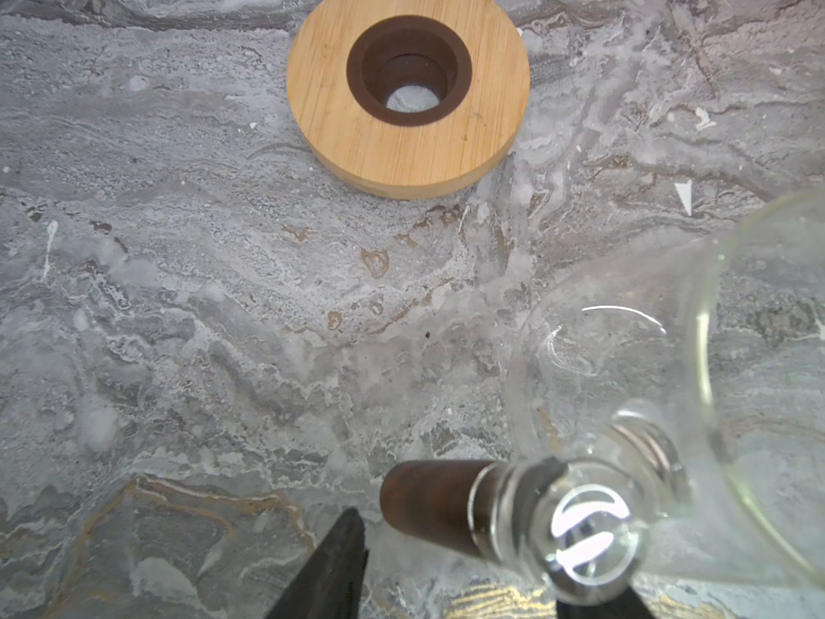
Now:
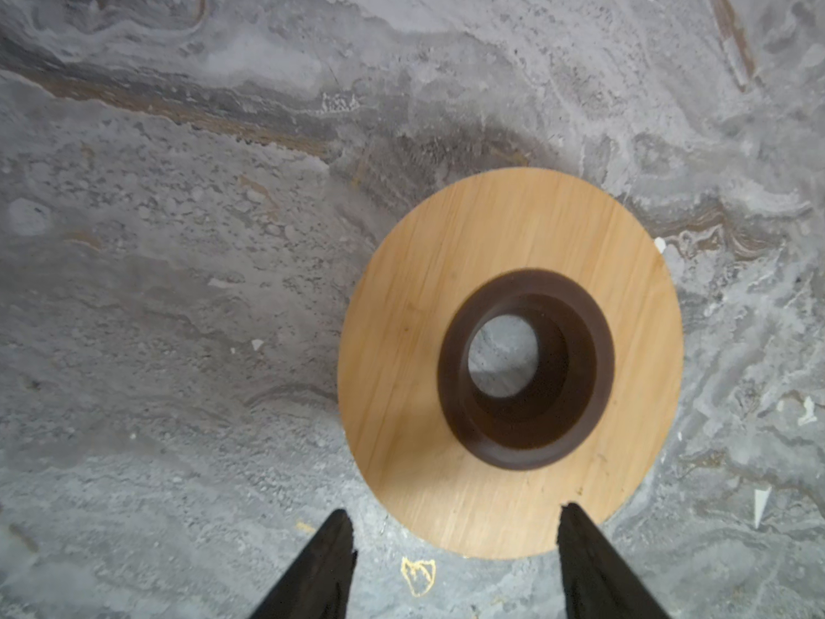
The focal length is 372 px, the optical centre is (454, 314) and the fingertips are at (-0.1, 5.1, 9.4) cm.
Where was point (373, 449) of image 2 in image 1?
[311, 122]
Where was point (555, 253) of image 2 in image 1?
[412, 7]
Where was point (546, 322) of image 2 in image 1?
[428, 64]
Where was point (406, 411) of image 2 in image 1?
[330, 98]
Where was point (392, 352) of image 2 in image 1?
[317, 69]
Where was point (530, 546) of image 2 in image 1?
[435, 173]
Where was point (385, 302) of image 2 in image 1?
[310, 46]
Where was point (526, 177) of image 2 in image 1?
out of view
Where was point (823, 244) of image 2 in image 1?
[661, 7]
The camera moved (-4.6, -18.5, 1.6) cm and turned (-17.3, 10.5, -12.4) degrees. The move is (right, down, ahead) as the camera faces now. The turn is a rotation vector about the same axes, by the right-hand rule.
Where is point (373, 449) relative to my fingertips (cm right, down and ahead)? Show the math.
Same point in image 1: (311, 122)
Lens distortion: small
Corrected for the turn = (311, 122) rotated by (17.3, -10.5, 12.4) degrees = (250, -135)
Disparity in y = -135 - 449 = -584 px
Pixels from centre = -135 - 314 = -449 px
Depth = (focal length * move down - pixels from centre * move ahead) / disparity = (372 * (-18.5) - (-449) * 1.6) / (-584) = (-6882 - (-718.4)) / (-584) = -6163.6 / (-584) = 10.6 cm
Right of the camera ≈ -2.3 cm
Down from the camera ≈ 3.5 cm
From the fingertips = (right, down, depth) - fingertips = (-2.3, 3.5, 10.6) - (-0.1, 5.1, 9.4) = (-2.2, -1.6, 1.2) cm
Between the fingers? no
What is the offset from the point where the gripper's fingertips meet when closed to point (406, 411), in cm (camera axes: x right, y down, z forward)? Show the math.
Same point in image 1: (330, 98)
Lens distortion: small
Corrected for the turn = (330, 98) rotated by (17.3, -10.5, 12.4) degrees = (282, -166)
Disparity in y = -166 - 411 = -577 px
Pixels from centre = -166 - 314 = -480 px
Depth = (focal length * move down - pixels from centre * move ahead) / disparity = (372 * (-18.5) - (-480) * 1.6) / (-577) = (-6882 - (-768)) / (-577) = -6114 / (-577) = 10.6 cm
Right of the camera ≈ -1.4 cm
Down from the camera ≈ 2.6 cm
From the fingertips = (right, down, depth) - fingertips = (-1.4, 2.6, 10.6) - (-0.1, 5.1, 9.4) = (-1.3, -2.5, 1.2) cm
Between the fingers? no
